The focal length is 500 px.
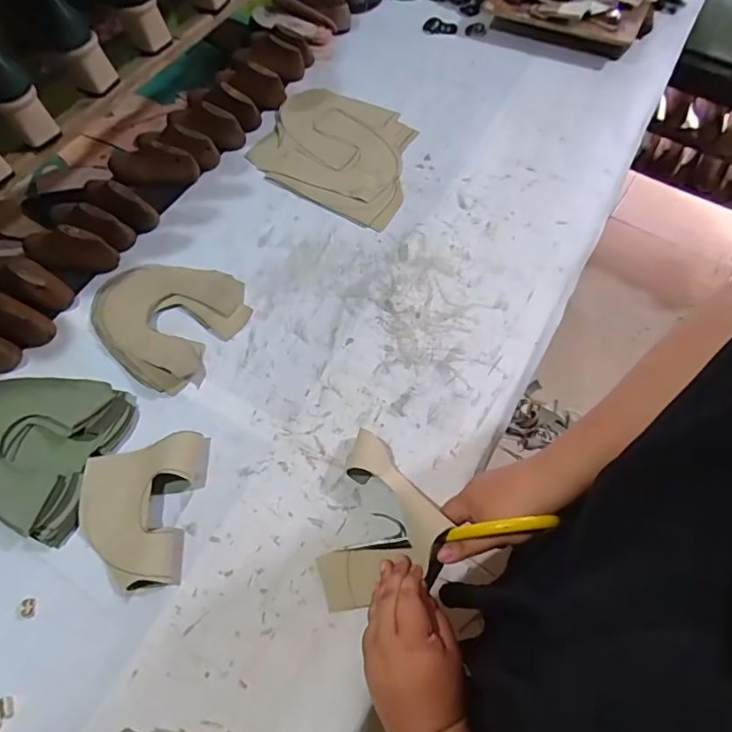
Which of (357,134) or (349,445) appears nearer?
(349,445)

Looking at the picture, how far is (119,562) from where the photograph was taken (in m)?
0.51

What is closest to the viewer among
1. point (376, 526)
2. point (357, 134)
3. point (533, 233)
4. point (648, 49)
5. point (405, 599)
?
point (405, 599)

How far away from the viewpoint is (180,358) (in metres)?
0.61

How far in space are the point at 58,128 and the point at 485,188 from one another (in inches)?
23.45

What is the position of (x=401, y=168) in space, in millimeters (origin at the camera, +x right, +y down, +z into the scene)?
(54, -301, 754)

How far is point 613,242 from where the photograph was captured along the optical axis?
1.61 metres

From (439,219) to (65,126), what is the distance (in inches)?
20.87

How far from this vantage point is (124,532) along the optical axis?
0.52 meters

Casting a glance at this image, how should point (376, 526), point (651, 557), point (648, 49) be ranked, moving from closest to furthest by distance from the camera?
point (651, 557), point (376, 526), point (648, 49)

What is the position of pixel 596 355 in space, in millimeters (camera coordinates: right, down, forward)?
(695, -32, 1501)

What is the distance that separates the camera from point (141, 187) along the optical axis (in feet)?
2.48

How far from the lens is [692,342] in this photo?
0.40 meters

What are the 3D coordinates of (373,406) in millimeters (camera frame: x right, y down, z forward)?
(8, 48, 583)

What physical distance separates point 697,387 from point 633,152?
0.63 metres

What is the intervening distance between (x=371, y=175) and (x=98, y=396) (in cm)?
48.5

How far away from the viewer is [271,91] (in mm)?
814

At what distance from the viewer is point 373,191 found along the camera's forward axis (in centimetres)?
73.3

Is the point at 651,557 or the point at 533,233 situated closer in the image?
the point at 651,557

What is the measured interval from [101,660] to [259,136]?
0.74 metres

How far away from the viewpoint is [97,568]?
1.673 ft

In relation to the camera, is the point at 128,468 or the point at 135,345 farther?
the point at 135,345

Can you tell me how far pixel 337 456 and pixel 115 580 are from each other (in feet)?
0.84
